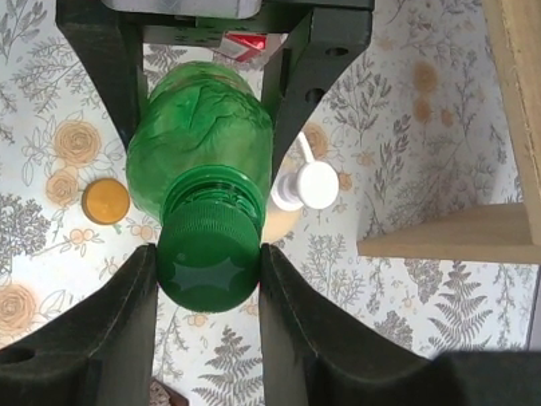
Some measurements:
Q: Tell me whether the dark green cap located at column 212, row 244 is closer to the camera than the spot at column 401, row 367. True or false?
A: False.
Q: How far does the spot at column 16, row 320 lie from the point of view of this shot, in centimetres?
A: 40.5 centimetres.
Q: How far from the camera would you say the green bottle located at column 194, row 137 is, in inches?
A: 7.0 inches.
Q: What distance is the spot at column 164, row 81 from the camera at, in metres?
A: 0.223 metres.
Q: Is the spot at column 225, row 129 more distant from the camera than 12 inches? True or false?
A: False.
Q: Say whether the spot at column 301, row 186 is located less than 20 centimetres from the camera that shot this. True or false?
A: False.
